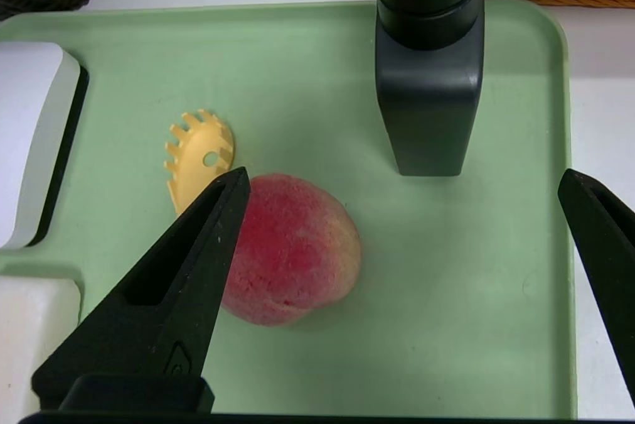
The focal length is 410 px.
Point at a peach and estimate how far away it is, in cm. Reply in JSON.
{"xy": [295, 264], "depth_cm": 15.9}
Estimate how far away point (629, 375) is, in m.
0.09
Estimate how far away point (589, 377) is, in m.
0.20
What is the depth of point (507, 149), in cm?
23.3
